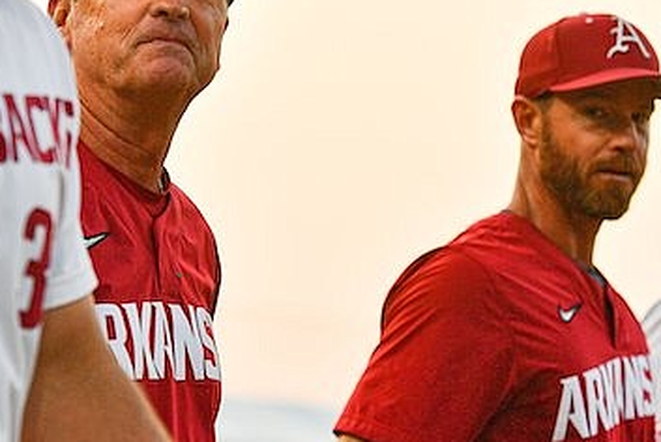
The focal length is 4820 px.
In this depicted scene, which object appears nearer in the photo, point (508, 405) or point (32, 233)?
point (32, 233)

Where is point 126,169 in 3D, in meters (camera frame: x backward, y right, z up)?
(-9.14, -0.39, 0.10)

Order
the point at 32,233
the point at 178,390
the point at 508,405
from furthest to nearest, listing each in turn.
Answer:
the point at 508,405 > the point at 178,390 > the point at 32,233

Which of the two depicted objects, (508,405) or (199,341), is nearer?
(199,341)

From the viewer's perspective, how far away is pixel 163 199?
9222 millimetres

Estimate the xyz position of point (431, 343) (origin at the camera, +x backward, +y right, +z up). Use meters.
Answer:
(-10.35, 0.22, -0.26)

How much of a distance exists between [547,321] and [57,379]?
4.43 m

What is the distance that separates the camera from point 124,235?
28.7ft

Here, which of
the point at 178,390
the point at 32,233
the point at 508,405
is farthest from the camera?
the point at 508,405

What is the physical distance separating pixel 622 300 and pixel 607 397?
865 mm

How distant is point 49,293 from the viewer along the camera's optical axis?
6.13 metres

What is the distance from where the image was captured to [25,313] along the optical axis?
5.83m

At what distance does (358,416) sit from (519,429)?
13.8 inches

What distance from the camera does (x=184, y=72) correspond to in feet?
30.2

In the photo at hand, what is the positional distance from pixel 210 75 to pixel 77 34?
277mm

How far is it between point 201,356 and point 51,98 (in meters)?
2.81

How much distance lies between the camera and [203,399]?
28.9ft

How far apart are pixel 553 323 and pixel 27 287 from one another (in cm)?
490

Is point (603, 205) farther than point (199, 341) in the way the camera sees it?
Yes

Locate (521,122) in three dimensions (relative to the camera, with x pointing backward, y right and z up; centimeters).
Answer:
(-1183, 47, 24)

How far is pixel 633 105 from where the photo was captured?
38.5 ft

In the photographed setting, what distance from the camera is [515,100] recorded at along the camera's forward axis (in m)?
11.9

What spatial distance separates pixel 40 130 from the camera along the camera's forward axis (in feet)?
19.2
